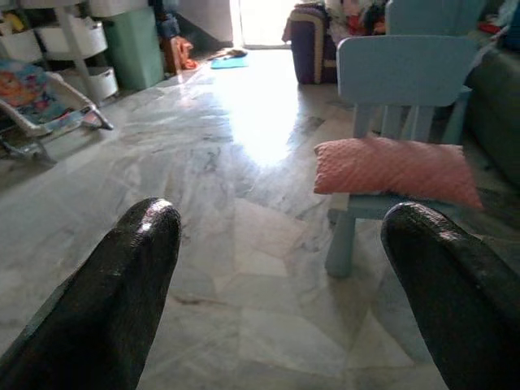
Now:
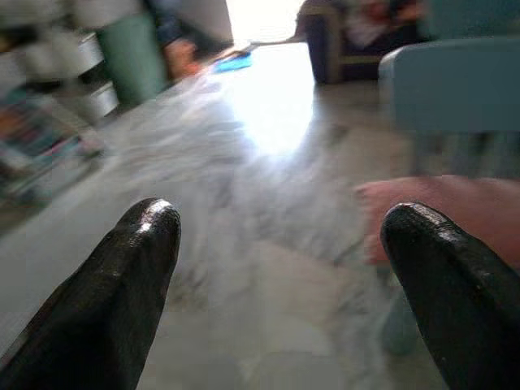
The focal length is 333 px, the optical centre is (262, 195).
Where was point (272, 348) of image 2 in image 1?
[240, 271]
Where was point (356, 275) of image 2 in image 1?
[313, 224]
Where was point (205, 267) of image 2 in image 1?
[191, 215]
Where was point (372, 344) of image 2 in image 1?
[320, 271]
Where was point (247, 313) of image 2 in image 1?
[222, 247]
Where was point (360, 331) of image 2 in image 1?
[311, 262]
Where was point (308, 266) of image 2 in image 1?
[275, 218]
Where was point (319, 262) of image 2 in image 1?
[285, 215]
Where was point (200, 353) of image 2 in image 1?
[182, 272]
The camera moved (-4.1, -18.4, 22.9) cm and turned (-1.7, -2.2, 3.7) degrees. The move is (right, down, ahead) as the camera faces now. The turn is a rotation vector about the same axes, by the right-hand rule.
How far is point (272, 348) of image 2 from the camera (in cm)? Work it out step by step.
Match in image 1: (240, 271)
Lens distortion: small
Without the rotation = (240, 271) rotated by (1.7, 2.2, -3.7) degrees = (257, 261)
Shift in y = 261 - 348 = -87 px
Pixels from centre = 261 - 195 = 66 px
Depth = (focal length * move down - pixels from centre * move ahead) / shift = (333 * (-18.4) - 66 * 22.9) / (-87) = (-6127.2 - 1511.4) / (-87) = -7638.6 / (-87) = 87.8 cm
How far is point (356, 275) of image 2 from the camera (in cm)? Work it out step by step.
Match in image 1: (313, 224)
Lens distortion: small
Without the rotation = (313, 224) rotated by (1.7, 2.2, -3.7) degrees = (328, 210)
Shift in y = 210 - 275 = -65 px
Pixels from centre = 210 - 195 = 15 px
Depth = (focal length * move down - pixels from centre * move ahead) / shift = (333 * (-18.4) - 15 * 22.9) / (-65) = (-6127.2 - 343.5) / (-65) = -6470.7 / (-65) = 99.5 cm
